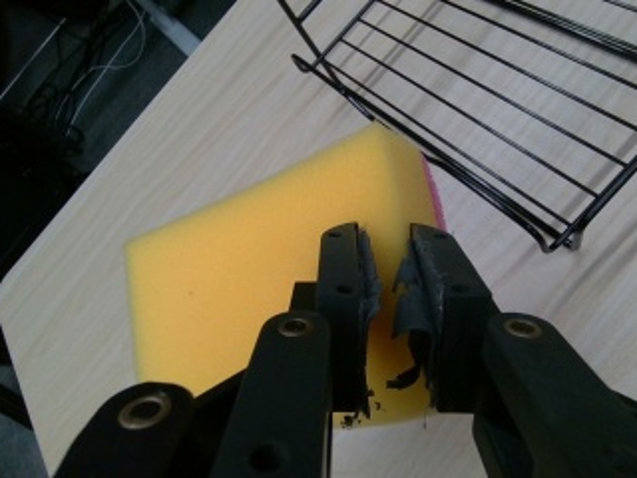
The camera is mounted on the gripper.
Question: Distance of the spot at (283, 234) from the lens?
Answer: 12.9 cm

Question: Which lies at the greater depth: the spot at (297, 84) or the spot at (385, 377)?
Answer: the spot at (297, 84)

Question: Which one is farther, camera-wise: the spot at (204, 365) or the spot at (170, 62)?
Answer: the spot at (170, 62)

Question: In this picture, how far from the camera is the spot at (510, 102)?
Answer: 25.1 cm

Question: Estimate the camera's range to the spot at (512, 112).
Answer: 25.0 cm

